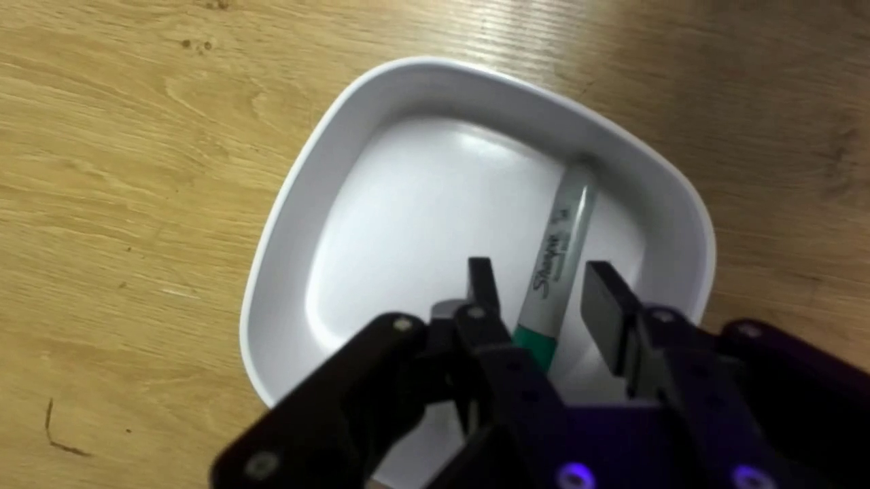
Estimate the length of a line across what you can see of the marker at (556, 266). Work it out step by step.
True size: about 1.9 cm
Opposite edges: (536, 261), (575, 272)
Size in the image = sqrt((575 - 536)^2 + (272 - 261)^2) = 41 px
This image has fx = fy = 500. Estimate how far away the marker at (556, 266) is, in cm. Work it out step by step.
Distance from the camera = focal length * true size / size in the image = 500 * 1.9 / 41 = 23.2 cm
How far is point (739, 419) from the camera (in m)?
0.084
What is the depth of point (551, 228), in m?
0.250
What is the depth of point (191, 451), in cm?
28.5
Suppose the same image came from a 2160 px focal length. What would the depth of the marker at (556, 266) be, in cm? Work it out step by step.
Distance from the camera = focal length * true size / size in the image = 2160 * 1.9 / 41 = 100.1 cm
